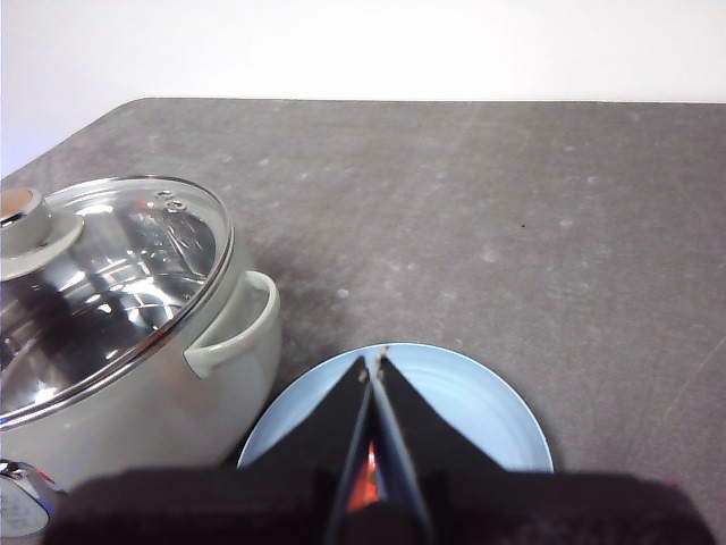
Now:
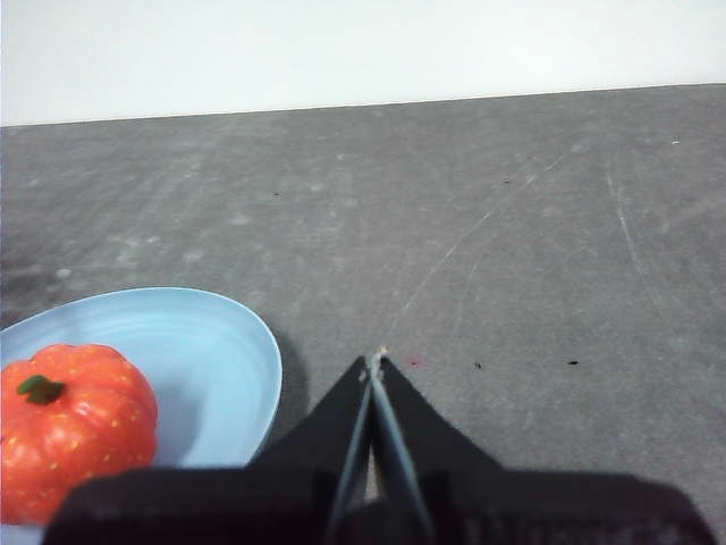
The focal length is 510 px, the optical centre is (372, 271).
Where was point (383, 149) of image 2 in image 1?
[642, 174]
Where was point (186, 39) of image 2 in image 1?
[439, 27]
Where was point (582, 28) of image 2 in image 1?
out of view
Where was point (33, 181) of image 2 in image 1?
[303, 174]
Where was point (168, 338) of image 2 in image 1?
[438, 393]
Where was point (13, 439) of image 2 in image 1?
hidden
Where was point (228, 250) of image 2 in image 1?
[481, 294]
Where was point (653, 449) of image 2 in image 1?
out of view
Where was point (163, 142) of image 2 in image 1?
[409, 137]
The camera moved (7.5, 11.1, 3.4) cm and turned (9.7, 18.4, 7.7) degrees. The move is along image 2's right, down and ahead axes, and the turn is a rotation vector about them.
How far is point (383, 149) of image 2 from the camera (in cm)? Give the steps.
Same point in image 1: (642, 174)
Lens distortion: small
Corrected for the turn = (642, 174) rotated by (-9.7, -18.4, -7.7) degrees = (447, 246)
Parallax in y = 246 − 149 = 97 px
Pixels from centre = 246 − 271 = -25 px
Depth = (focal length × move down − pixels from centre × move ahead) / parallax = (510 × 11.1 − (-25) × 3.4) / 97 = (5661 − (-85)) / 97 = 5746 / 97 = 59.2 cm
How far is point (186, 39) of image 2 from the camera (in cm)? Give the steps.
Same point in image 1: (439, 27)
Lens distortion: small
Corrected for the turn = (439, 27) rotated by (-9.7, -18.4, -7.7) degrees = (248, 127)
Parallax in y = 127 − 39 = 88 px
Pixels from centre = 127 − 271 = -144 px
Depth = (focal length × move down − pixels from centre × move ahead) / parallax = (510 × 11.1 − (-144) × 3.4) / 88 = (5661 − (-489.6)) / 88 = 6150.6 / 88 = 69.9 cm
